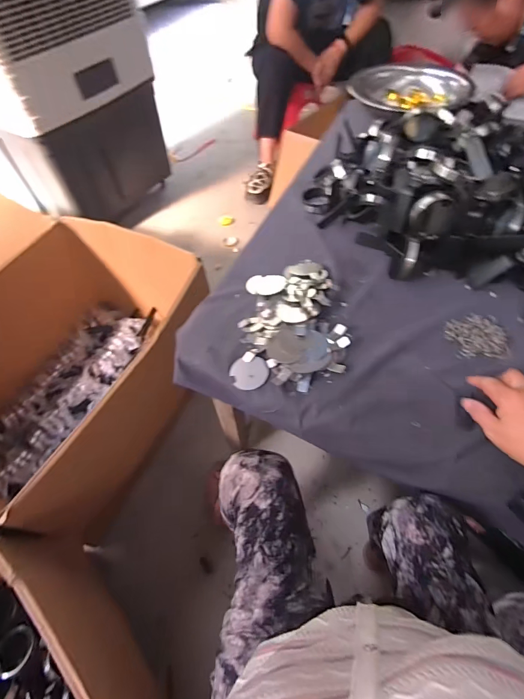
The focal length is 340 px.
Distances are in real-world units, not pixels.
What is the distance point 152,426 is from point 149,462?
9.0cm

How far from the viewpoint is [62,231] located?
38.12 inches

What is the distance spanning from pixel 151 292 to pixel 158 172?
2.590ft

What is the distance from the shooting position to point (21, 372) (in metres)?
0.954

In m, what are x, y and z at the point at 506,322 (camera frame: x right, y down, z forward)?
(0.373, -0.041, 0.530)

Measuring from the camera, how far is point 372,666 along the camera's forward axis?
27.1cm

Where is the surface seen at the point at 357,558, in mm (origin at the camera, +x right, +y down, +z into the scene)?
(218, 476, 775)

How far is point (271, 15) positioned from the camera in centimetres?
120.9

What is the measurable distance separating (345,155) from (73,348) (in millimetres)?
933

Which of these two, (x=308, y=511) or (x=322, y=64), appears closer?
(x=308, y=511)

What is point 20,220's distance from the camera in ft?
3.278

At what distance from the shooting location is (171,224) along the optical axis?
1.411 meters

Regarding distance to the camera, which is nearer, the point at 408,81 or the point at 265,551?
the point at 265,551

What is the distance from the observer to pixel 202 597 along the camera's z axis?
74.5 centimetres

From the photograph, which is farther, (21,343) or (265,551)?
(21,343)

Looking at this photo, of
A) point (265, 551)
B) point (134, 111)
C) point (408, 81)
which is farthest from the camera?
point (134, 111)

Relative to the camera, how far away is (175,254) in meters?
0.983

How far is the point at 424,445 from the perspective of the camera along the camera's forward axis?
439 mm

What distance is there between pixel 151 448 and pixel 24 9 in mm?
1179

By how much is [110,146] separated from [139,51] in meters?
0.318

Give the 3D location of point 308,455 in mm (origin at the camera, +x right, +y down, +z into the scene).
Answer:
(120, 273, 883)

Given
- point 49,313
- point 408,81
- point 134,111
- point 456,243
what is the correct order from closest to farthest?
point 456,243 → point 408,81 → point 49,313 → point 134,111

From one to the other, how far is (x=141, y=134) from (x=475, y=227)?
4.246ft
